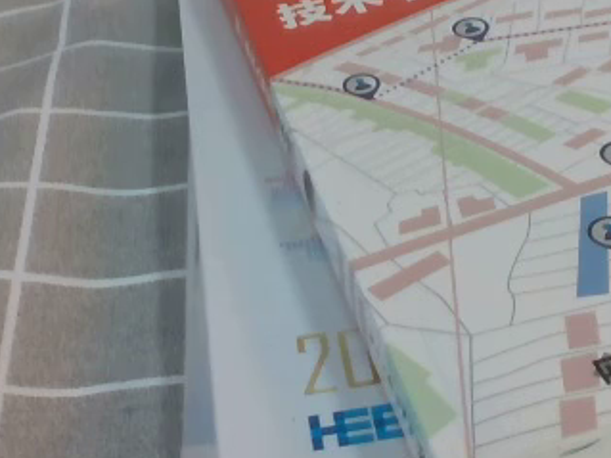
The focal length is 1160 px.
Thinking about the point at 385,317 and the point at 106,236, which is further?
the point at 106,236

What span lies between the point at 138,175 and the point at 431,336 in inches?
5.49

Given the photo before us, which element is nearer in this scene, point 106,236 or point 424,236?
point 424,236

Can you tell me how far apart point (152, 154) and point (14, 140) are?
0.046 meters

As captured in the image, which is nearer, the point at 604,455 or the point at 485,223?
the point at 604,455

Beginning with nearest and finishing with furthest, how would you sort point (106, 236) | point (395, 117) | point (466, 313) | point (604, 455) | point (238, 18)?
1. point (604, 455)
2. point (466, 313)
3. point (395, 117)
4. point (106, 236)
5. point (238, 18)

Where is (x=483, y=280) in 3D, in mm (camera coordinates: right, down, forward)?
(41, 12, 266)

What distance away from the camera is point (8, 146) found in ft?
1.234

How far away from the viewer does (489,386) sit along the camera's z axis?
244 millimetres

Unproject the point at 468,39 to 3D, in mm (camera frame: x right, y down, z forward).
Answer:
(48, -56, 340)

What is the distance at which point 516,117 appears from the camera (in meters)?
0.309

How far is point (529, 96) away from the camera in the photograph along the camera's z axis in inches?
12.40

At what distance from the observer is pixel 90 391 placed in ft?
0.980

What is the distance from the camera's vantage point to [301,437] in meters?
0.262

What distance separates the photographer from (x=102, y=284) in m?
0.327

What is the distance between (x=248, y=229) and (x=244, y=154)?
0.112ft

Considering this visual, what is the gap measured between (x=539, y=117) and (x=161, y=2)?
184 millimetres

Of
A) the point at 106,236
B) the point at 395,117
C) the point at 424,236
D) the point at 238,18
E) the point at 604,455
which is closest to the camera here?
the point at 604,455

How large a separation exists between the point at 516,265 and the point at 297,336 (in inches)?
2.21

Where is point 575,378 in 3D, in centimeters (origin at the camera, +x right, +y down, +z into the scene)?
(5.6, 3.1, 24.2)

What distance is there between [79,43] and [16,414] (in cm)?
17.3

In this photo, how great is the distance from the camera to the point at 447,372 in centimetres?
24.8

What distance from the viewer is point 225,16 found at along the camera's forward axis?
1.324 feet
